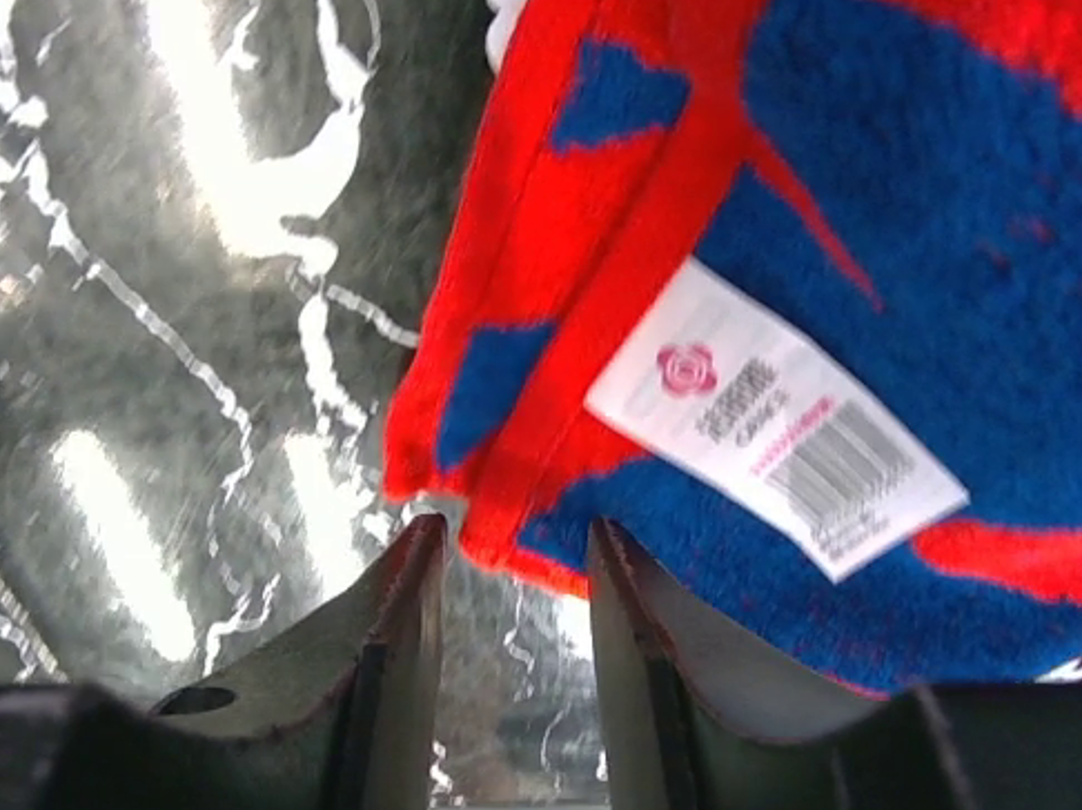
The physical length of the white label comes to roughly 5.3cm.
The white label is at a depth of 12.9cm.
